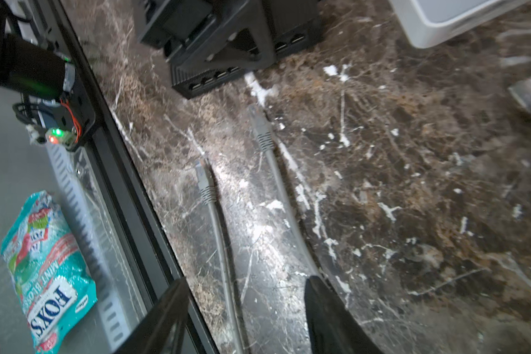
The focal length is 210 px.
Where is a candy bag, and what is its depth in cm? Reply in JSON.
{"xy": [54, 285], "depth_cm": 23.7}
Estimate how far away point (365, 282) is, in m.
0.154
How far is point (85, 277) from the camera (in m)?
0.235
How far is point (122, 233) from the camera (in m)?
0.246
